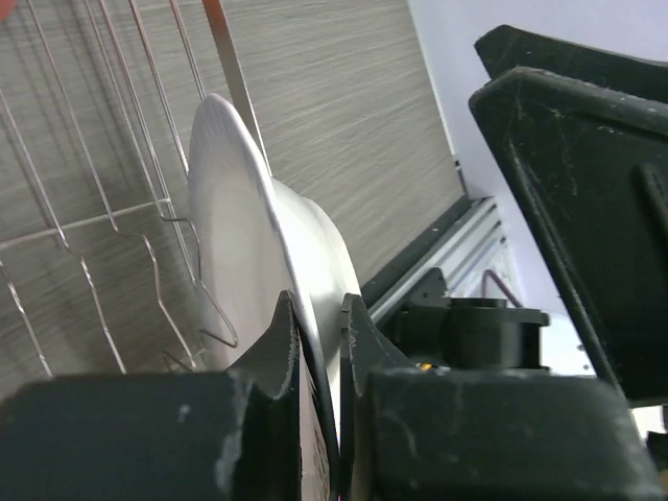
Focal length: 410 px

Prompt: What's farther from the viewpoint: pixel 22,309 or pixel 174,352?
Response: pixel 174,352

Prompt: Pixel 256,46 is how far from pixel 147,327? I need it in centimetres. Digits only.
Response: 25

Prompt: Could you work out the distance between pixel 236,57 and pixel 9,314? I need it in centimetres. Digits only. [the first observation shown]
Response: 24

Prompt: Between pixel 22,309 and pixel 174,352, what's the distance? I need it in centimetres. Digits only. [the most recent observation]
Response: 10

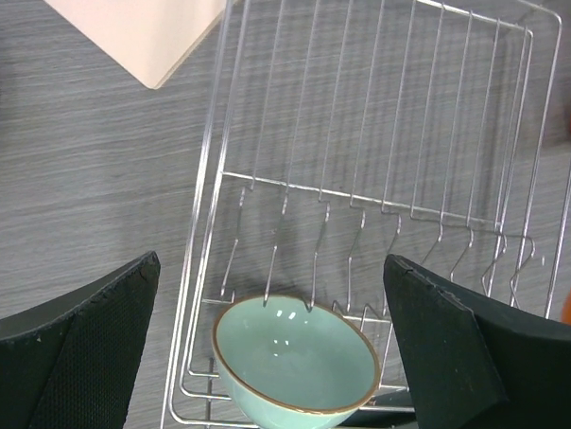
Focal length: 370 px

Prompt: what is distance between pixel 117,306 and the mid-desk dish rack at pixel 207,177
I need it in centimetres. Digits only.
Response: 24

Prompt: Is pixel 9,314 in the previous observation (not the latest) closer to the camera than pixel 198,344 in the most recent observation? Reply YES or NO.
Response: YES

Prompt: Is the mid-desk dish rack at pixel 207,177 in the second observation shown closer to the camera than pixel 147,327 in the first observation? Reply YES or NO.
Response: NO

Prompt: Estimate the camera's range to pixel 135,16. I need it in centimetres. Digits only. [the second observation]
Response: 33

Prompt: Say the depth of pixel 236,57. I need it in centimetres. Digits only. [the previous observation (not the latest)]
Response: 34

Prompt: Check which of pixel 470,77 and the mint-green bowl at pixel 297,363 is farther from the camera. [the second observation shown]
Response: pixel 470,77

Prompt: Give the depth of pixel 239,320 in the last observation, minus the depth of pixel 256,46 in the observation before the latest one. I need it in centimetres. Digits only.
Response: -7

